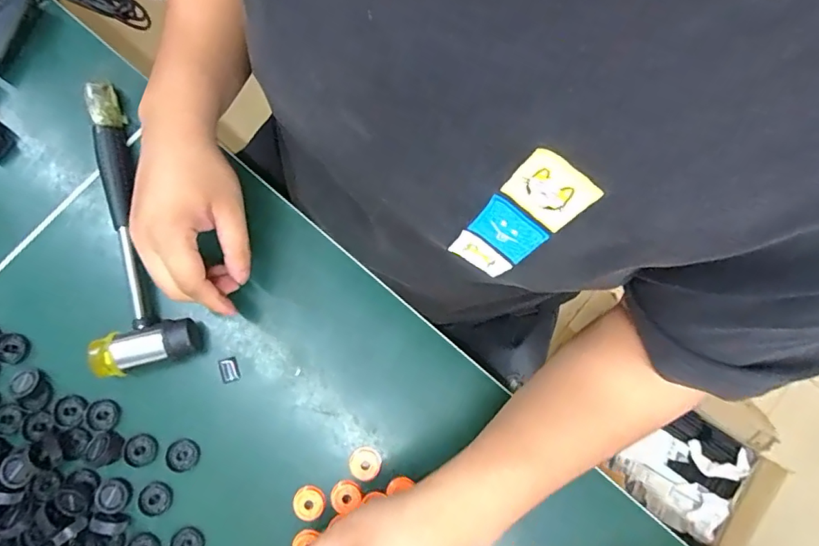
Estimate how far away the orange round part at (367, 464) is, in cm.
40.5
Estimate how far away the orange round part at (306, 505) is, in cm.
39.8
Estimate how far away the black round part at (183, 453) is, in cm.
40.2
